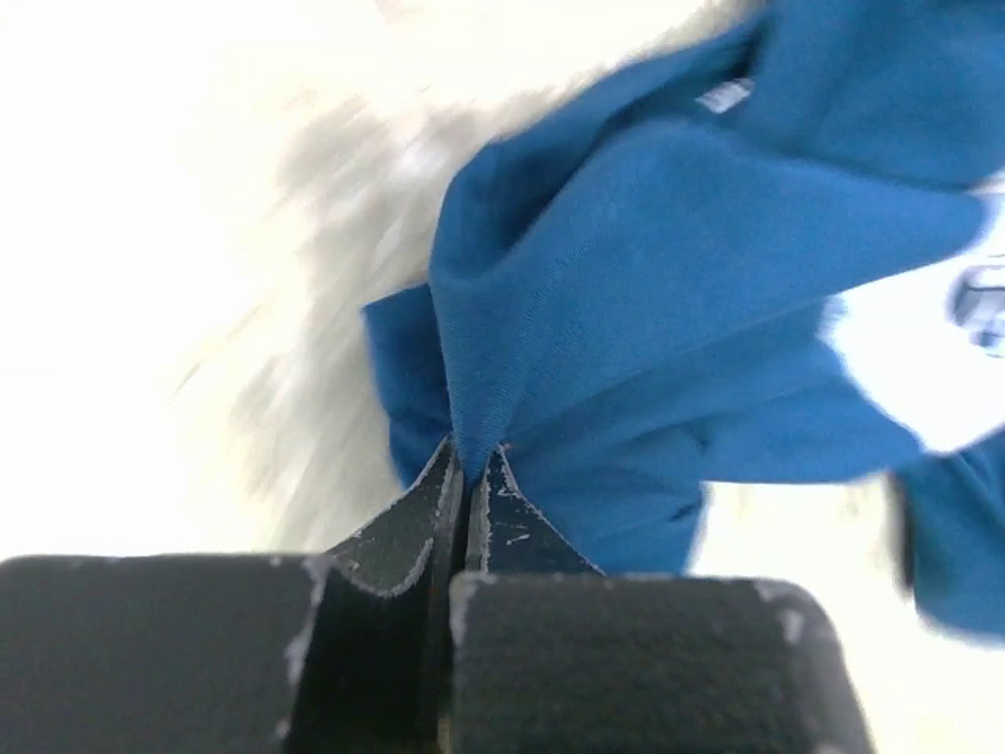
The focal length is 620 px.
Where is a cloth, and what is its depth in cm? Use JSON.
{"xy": [719, 274], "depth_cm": 16.1}
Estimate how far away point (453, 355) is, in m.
0.141
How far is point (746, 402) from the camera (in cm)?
19.2
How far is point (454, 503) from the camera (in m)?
0.102
